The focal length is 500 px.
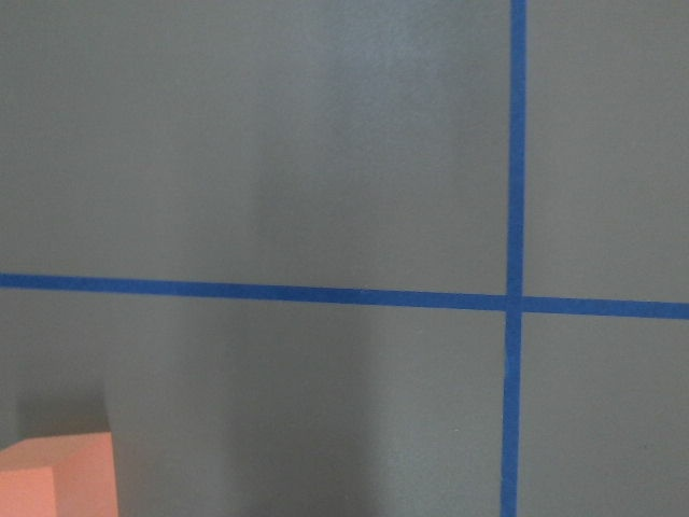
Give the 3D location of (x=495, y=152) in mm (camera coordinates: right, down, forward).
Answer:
(90, -62, 297)

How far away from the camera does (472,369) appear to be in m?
0.29

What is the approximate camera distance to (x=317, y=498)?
0.968 ft

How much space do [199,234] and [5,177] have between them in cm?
13.8

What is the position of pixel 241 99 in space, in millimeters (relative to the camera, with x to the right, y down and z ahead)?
(-65, -99, 313)

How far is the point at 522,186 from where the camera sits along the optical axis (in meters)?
0.29

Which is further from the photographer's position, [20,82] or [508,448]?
[20,82]

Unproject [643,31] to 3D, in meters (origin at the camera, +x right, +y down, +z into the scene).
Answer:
(0.177, -0.133, 0.292)

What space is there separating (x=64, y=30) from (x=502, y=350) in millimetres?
347

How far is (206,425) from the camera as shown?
30.4 cm

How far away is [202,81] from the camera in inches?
12.42

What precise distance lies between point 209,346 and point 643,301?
10.16 inches

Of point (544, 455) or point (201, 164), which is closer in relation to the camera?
point (544, 455)

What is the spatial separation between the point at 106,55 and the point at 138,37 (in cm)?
2.4

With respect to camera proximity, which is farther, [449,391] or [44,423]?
[44,423]

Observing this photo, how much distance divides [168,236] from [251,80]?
111mm

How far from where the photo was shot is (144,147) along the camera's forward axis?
31.7 cm

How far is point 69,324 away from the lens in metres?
0.32

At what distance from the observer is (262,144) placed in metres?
0.31

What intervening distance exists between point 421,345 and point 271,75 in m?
0.19

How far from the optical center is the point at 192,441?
11.98 inches
